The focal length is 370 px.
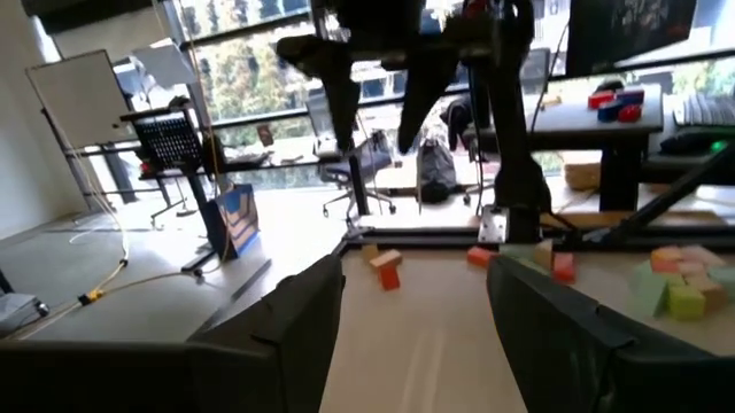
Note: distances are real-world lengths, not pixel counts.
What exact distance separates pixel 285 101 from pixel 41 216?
365.3 cm

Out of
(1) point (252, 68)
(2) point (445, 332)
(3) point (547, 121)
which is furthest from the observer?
(1) point (252, 68)

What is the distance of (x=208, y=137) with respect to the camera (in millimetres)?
2338

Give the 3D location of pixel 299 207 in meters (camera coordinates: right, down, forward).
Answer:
(-0.704, -0.033, 3.647)

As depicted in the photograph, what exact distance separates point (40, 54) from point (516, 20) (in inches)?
230.95

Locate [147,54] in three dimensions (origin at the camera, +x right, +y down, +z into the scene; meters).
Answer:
(-2.113, -1.476, 3.481)

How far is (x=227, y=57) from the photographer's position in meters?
3.602

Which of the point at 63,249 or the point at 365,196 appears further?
the point at 63,249

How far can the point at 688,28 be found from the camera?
3.506ft

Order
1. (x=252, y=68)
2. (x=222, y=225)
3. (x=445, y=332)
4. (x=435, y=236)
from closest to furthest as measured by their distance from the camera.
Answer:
1. (x=445, y=332)
2. (x=435, y=236)
3. (x=222, y=225)
4. (x=252, y=68)

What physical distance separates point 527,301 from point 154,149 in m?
2.790

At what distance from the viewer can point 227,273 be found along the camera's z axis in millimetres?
2817

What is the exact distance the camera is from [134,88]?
368.0 cm

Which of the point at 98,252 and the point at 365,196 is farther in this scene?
the point at 98,252

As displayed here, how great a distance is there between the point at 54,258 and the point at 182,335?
2.525m

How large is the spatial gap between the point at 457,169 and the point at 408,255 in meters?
2.632

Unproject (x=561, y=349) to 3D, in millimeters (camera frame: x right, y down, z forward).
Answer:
(35, 26, 68)

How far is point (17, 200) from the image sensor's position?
4.413 meters

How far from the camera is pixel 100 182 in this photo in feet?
14.543

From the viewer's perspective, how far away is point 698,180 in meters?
0.563

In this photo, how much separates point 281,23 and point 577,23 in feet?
10.554

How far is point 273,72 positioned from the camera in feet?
11.680

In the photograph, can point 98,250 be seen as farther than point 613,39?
Yes
